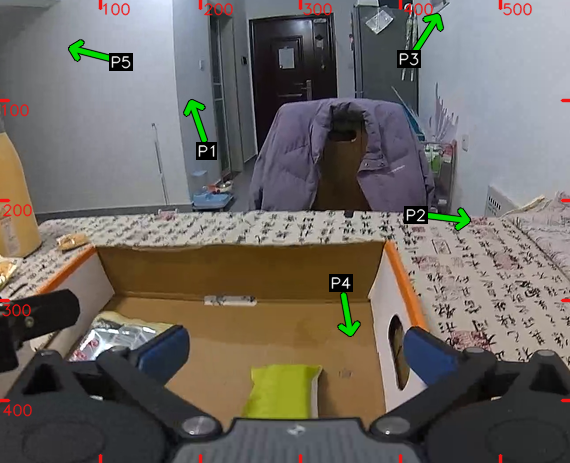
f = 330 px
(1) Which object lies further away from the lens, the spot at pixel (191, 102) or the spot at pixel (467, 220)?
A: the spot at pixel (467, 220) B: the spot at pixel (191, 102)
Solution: B: the spot at pixel (191, 102)
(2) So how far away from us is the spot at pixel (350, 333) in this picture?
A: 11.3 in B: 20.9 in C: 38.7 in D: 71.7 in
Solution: A: 11.3 in
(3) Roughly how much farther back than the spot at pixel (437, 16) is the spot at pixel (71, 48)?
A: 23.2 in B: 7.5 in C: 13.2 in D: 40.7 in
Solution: A: 23.2 in
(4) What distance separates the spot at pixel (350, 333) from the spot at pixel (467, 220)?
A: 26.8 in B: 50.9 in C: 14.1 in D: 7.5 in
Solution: C: 14.1 in
